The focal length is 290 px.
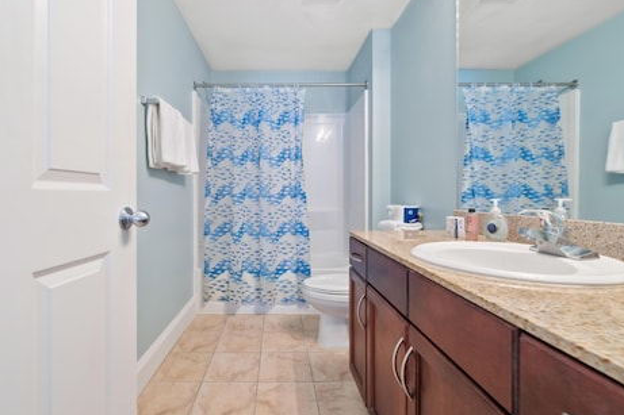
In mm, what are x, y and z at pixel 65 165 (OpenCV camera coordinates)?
(-503, -86, 539)

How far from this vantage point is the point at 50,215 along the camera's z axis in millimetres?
507

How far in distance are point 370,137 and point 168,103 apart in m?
1.49

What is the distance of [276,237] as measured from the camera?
8.07 ft

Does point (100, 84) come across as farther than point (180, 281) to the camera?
No

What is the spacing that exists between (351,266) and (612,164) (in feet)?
3.25

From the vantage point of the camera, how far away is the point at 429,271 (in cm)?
77

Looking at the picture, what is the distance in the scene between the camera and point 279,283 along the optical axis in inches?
96.2

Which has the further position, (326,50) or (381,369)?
(326,50)

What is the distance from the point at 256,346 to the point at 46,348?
1587 mm

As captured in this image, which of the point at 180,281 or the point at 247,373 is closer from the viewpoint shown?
the point at 247,373

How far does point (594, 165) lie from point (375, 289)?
77 centimetres

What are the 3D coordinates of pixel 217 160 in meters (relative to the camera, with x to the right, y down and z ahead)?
(-0.82, -0.40, 2.40)

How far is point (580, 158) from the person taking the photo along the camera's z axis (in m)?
1.01

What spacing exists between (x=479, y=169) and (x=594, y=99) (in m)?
0.49

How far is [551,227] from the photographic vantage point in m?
0.99

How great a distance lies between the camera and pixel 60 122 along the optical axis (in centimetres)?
52

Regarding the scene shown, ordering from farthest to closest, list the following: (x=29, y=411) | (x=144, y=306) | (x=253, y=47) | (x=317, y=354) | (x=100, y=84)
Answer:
(x=253, y=47), (x=317, y=354), (x=144, y=306), (x=100, y=84), (x=29, y=411)

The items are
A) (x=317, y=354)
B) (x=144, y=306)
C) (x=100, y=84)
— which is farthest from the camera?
(x=317, y=354)

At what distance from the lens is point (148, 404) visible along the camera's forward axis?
1358 millimetres

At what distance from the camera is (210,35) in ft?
7.09

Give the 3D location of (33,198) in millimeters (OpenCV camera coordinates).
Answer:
(-500, -17, 469)

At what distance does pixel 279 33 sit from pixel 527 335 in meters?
2.32
